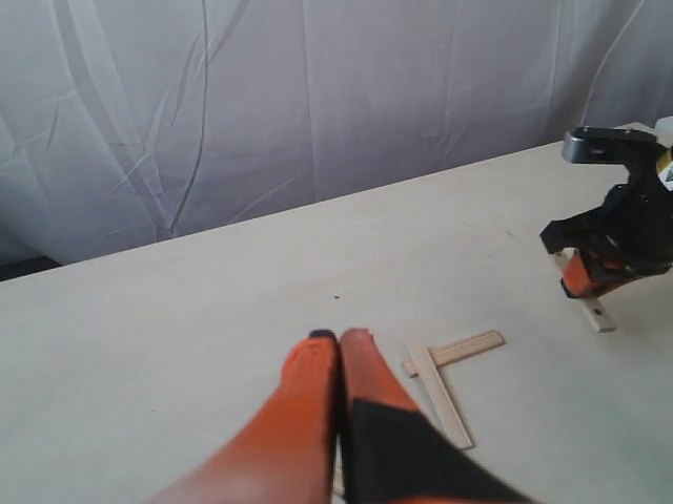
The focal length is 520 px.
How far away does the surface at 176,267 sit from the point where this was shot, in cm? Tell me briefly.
Seen from the camera, the surface at 176,267 lies at a depth of 64.9 centimetres.
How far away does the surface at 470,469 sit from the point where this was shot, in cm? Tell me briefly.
Seen from the camera, the surface at 470,469 lies at a depth of 6.7 centimetres.
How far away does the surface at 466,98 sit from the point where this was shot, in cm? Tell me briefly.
Seen from the camera, the surface at 466,98 lies at a depth of 91.4 centimetres.
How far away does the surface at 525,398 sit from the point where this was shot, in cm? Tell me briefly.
Seen from the camera, the surface at 525,398 lies at a depth of 48.9 centimetres.
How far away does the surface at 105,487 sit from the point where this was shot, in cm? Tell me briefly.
Seen from the camera, the surface at 105,487 lies at a depth of 42.5 centimetres.
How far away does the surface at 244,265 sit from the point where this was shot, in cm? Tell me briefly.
Seen from the camera, the surface at 244,265 lies at a depth of 65.1 centimetres.
